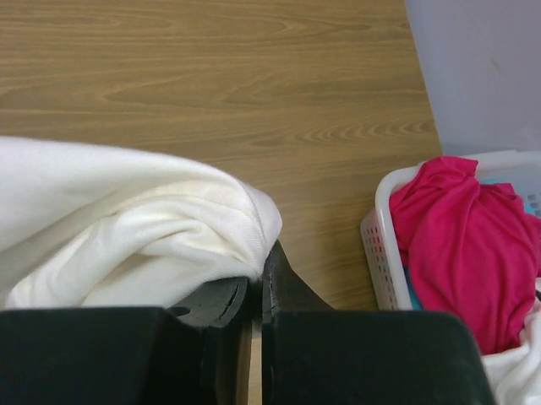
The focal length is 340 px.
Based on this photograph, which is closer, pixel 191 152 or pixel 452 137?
pixel 191 152

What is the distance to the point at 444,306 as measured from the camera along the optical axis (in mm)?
301

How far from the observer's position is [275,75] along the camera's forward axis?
0.438m

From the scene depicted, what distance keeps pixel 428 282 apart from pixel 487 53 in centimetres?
35.0

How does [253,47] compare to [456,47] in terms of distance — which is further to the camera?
[456,47]

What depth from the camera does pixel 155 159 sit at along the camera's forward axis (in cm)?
11.6

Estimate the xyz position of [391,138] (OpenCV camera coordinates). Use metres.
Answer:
(0.168, -0.093, 0.468)

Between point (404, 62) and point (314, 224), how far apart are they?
0.979ft

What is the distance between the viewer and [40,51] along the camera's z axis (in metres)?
0.363

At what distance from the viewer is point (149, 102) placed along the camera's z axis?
1.262 ft

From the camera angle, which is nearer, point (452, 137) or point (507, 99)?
point (507, 99)

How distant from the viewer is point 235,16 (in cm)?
43.9

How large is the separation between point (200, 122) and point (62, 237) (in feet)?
0.914

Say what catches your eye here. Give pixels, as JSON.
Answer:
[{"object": "white slatted basket", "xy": [379, 245]}]

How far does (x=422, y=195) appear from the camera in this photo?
0.329 metres

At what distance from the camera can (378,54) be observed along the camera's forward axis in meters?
0.493

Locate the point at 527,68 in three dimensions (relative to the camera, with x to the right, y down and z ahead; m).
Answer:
(0.317, -0.170, 0.410)

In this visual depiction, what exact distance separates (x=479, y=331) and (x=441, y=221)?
0.329 ft
